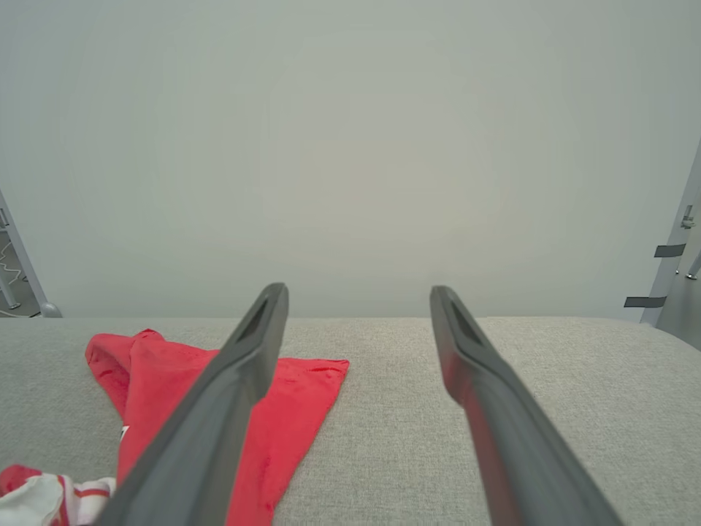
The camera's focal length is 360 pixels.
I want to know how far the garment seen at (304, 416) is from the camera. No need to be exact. 11 inches
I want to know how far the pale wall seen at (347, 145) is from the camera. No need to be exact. 21 inches
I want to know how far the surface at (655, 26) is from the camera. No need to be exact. 17 inches
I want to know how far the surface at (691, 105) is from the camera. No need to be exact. 18 inches
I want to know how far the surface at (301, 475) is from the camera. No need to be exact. 10 inches
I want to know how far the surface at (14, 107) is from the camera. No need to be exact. 23 inches
